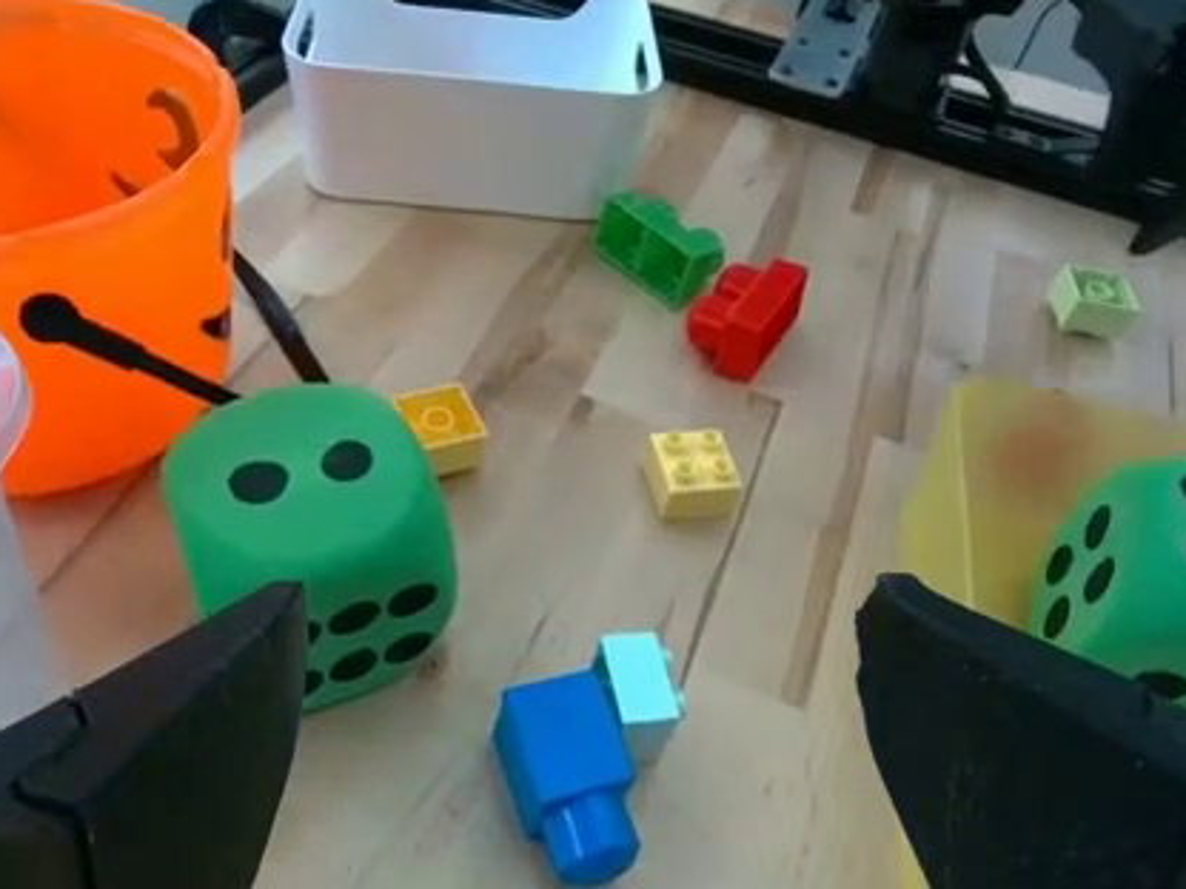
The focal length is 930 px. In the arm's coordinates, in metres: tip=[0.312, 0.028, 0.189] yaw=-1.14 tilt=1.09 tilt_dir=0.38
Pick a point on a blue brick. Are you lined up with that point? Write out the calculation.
Blue brick: at (568, 782)
Spot straight below the gripper: below the picture
Error right in the picture ≈ 0.028 m
Error up in the picture ≈ 0.053 m
Picture right, in the arm's axes = (cos(yaw), sin(yaw)) = (cos(-1.14), sin(-1.14)) = (0.418, -0.909)
Picture up, in the arm's axes = (-sin(yaw), cos(yaw)) = (0.909, 0.418)
Move = error right × picture right + error up × picture up = 0.028 × (0.418, -0.909) + 0.053 × (0.909, 0.418) = (0.060, -0.003) m
New position = tip + move = (0.312, 0.028) + (0.060, -0.003) = (0.372, 0.025) m
Length of the move = √(0.060² + (-0.003)²) = 0.060 m
Lined up (within 0.02 m)? 0.060 ≥ 0.02, so no
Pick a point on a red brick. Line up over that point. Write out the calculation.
Red brick: at (748, 314)
Spot straight below the gripper: below the picture
Error right in the picture ≈ 0.125 m
Error up in the picture ≈ 0.278 m
Picture right, in the arm's axes = (cos(yaw), sin(yaw)) = (cos(-1.14), sin(-1.14)) = (0.418, -0.909)
Picture up, in the arm's axes = (-sin(yaw), cos(yaw)) = (0.909, 0.418)
Move = error right × picture right + error up × picture up = 0.125 × (0.418, -0.909) + 0.278 × (0.909, 0.418) = (0.305, 0.003) m
New position = tip + move = (0.312, 0.028) + (0.305, 0.003) = (0.617, 0.031) m
Length of the move = √(0.305² + 0.003²) = 0.305 m
Already lined up (within 0.02 m)? 0.305 ≥ 0.02, so no
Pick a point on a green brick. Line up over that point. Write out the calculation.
Green brick: at (654, 243)
Spot straight below the gripper: below the picture
Error right in the picture ≈ 0.089 m
Error up in the picture ≈ 0.340 m
Picture right, in the arm's axes = (cos(yaw), sin(yaw)) = (cos(-1.14), sin(-1.14)) = (0.418, -0.909)
Picture up, in the arm's axes = (-sin(yaw), cos(yaw)) = (0.909, 0.418)
Move = error right × picture right + error up × picture up = 0.089 × (0.418, -0.909) + 0.340 × (0.909, 0.418) = (0.346, 0.061) m
New position = tip + move = (0.312, 0.028) + (0.346, 0.061) = (0.658, 0.089) m
Length of the move = √(0.346² + 0.061²) = 0.351 m
Already lined up (within 0.02 m)? 0.351 ≥ 0.02, so no
